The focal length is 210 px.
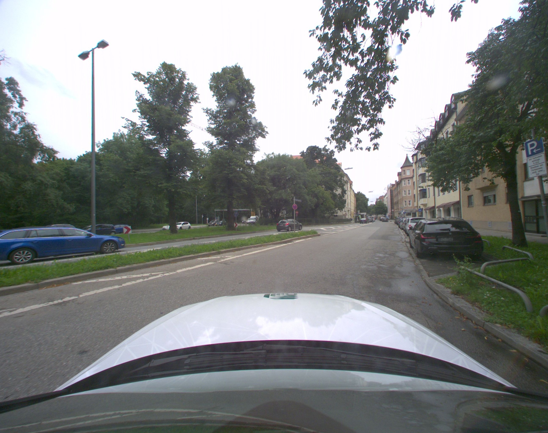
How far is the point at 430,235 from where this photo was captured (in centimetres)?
706

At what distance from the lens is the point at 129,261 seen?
20.9 feet

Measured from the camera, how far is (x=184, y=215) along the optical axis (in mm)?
78386

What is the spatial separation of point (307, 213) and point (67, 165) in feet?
159

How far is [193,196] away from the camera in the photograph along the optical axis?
23.5 meters

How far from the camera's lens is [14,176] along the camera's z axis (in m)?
26.6

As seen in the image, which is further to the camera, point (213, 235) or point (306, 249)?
point (213, 235)

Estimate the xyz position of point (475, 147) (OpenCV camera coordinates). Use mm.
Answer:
(6893, -2321, 7164)

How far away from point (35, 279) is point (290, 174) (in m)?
34.6

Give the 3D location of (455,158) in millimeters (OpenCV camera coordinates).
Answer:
(6999, -2197, 8088)

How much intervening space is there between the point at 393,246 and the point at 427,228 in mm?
3904

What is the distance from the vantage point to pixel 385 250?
31.6 ft

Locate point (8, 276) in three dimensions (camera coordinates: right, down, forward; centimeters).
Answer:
(-616, 139, 470)

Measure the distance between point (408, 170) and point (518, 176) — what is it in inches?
2301

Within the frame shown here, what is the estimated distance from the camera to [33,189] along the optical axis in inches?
1031

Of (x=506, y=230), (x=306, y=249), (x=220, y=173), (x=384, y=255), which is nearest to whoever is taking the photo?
(x=384, y=255)

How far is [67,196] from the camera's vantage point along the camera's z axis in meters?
34.9

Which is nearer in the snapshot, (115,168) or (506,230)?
(506,230)

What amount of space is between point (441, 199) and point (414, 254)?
106ft

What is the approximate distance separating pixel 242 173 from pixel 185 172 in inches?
238

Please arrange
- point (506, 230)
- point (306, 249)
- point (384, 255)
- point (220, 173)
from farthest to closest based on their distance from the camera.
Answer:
point (220, 173)
point (506, 230)
point (306, 249)
point (384, 255)

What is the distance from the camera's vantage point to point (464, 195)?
24.1 metres
